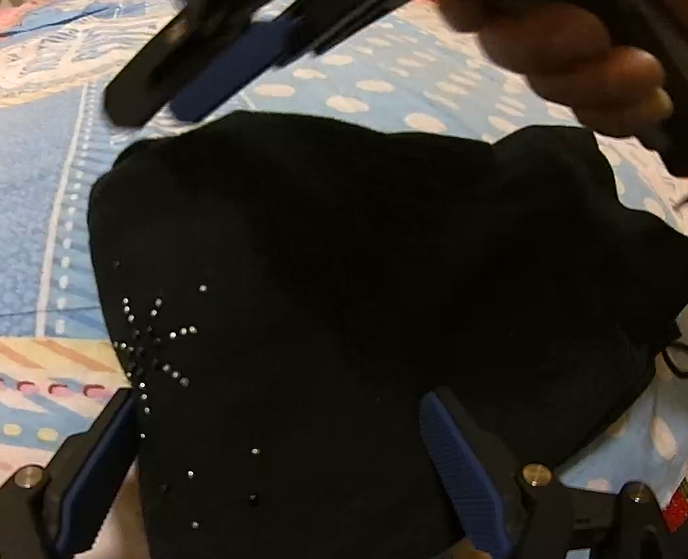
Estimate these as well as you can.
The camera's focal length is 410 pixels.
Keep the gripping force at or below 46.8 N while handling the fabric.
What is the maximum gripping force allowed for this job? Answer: The gripping force must not exceed 46.8 N.
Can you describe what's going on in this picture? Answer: A gripper's dark jaws with blue pads are positioned over a piece of black fabric on a colorful patterned sheet, while a hand and another dark gripper-like tool appear at the top.
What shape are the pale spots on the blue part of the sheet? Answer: Rounded ovals
Estimate how far the point @ column 359, row 329 lies from the rhinestone motif @ column 155, row 342 in the physical scene. Answer: ~63 millimeters
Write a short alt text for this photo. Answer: A black cloth item with sparkly studs lies on a patterned sheet between gripper jaws.
Figure out whether the spot at pixel column 375, row 289 or the spot at pixel column 387, row 62 is nearer the camera. Answer: The spot at pixel column 375, row 289, it seems.
Depth estimate for the point @ column 359, row 329, please. Answer: That's 128 millimeters.
